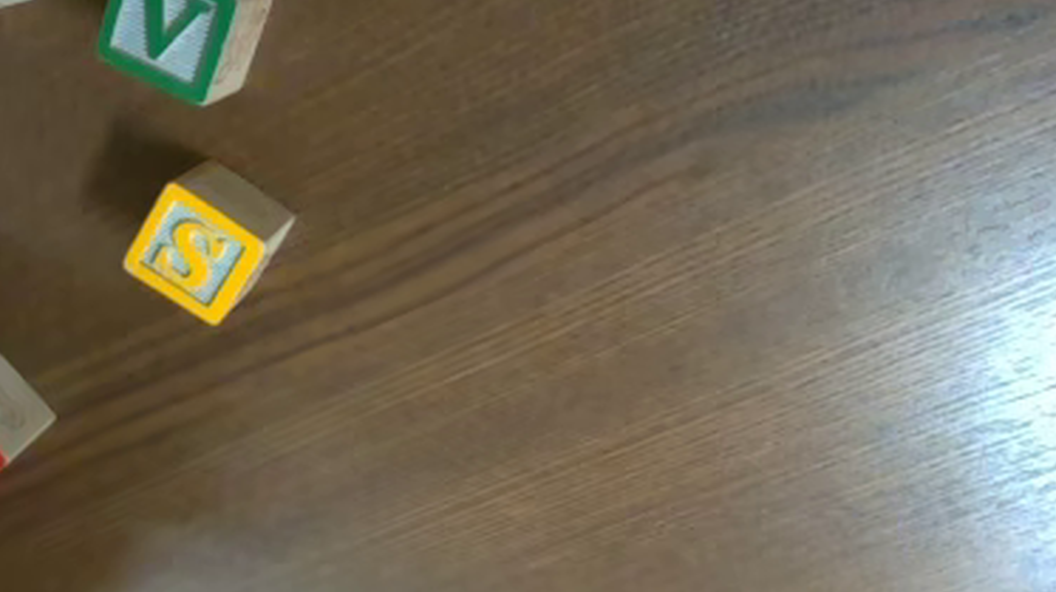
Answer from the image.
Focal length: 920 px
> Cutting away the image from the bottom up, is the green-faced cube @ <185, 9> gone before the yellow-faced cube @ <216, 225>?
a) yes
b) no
b
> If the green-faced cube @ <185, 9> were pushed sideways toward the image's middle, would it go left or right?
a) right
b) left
a
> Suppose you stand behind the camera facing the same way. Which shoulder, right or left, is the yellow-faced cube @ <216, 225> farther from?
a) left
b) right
b
